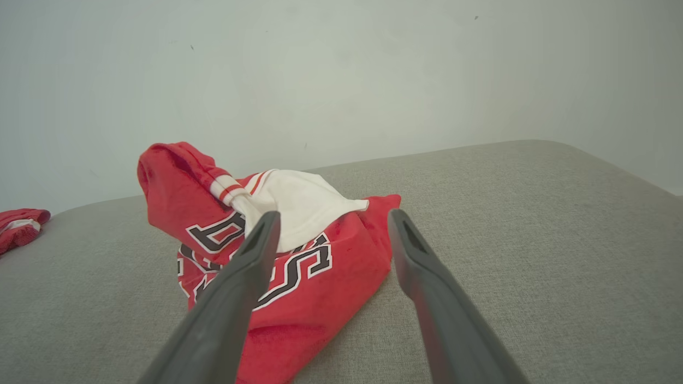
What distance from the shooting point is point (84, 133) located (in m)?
0.661

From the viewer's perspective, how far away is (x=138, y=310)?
23.8 centimetres

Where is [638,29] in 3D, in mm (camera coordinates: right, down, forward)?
(574, -317, 490)

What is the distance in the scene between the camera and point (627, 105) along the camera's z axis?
1.789 ft

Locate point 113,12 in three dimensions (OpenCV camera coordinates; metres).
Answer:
(-0.461, -0.363, 0.549)

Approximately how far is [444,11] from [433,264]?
0.586 meters

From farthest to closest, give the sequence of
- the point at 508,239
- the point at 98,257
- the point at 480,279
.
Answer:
the point at 98,257, the point at 508,239, the point at 480,279

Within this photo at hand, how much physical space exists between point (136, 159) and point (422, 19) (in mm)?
730

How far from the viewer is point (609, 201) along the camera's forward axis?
0.869ft

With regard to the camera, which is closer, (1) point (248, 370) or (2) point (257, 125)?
(1) point (248, 370)

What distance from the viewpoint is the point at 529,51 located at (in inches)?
20.72

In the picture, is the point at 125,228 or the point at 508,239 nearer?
the point at 508,239

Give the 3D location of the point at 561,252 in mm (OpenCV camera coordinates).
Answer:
(187, 51, 217)

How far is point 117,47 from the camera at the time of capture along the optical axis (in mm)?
576

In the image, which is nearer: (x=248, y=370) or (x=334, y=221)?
(x=248, y=370)

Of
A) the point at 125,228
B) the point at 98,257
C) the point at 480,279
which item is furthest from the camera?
the point at 125,228

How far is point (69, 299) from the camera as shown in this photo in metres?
0.264

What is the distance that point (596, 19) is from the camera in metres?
0.493

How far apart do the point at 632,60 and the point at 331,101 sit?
0.612m

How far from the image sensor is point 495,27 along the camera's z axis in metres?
0.516

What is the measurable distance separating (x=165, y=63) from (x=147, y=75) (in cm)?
5.3

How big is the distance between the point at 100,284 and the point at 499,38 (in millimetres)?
732

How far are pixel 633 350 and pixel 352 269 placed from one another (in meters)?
0.181
